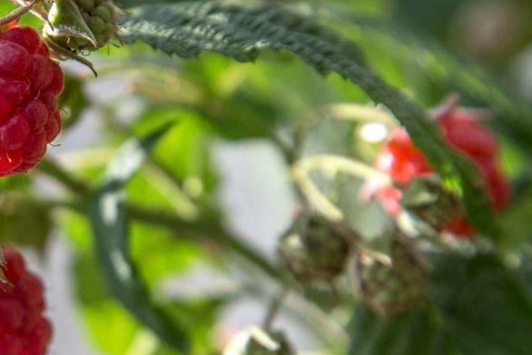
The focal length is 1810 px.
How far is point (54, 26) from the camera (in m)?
0.210
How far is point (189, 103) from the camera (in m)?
0.276
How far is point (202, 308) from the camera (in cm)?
31.0
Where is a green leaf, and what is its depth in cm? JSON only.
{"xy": [309, 46], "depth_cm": 23.2}
